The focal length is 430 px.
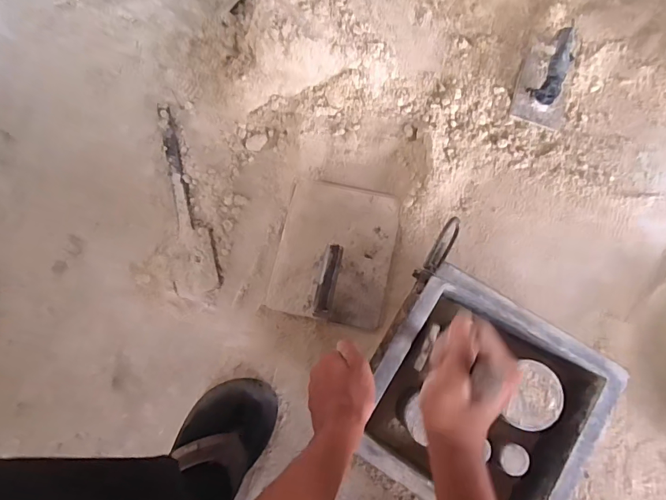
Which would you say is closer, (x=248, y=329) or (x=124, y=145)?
(x=248, y=329)

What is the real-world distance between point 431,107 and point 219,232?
0.378 m

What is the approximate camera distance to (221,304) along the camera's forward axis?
62.6cm

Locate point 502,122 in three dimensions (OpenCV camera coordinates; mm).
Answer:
(271, -204, 690)

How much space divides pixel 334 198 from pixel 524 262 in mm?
300

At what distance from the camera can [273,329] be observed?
2.029 ft

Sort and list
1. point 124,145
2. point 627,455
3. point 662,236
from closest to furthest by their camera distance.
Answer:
point 627,455 → point 662,236 → point 124,145

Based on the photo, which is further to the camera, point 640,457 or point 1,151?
point 1,151

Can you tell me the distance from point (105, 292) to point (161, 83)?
0.354 metres

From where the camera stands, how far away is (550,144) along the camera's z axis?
2.235 ft

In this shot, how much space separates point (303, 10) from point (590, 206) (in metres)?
0.512

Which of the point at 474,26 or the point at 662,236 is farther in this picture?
the point at 474,26

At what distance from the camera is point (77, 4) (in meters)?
0.740

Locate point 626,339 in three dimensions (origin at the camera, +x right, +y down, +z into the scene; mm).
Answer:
(413, 126, 609)

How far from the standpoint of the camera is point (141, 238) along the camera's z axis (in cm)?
64.0

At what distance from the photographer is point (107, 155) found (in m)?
0.721

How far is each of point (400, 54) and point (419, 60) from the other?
0.035 metres

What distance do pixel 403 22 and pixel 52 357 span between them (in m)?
0.747

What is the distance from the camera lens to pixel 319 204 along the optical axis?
661 millimetres

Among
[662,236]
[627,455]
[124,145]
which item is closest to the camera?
[627,455]

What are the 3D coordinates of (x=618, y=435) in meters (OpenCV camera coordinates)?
(0.385, 0.250, 0.583)

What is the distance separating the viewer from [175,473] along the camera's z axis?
460 mm

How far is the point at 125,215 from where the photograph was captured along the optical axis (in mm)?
649
